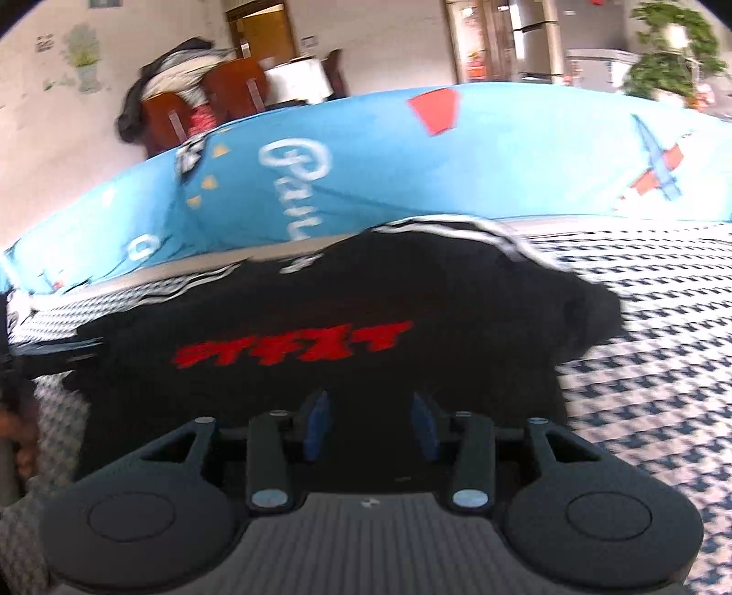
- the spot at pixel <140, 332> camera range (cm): 32.4
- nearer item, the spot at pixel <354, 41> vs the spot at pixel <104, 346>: spot at pixel <104, 346>
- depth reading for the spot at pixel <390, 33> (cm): 280.5
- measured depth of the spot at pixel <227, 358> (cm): 27.6
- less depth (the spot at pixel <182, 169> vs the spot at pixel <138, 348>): spot at pixel <138, 348>
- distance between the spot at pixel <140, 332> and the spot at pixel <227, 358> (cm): 14.6
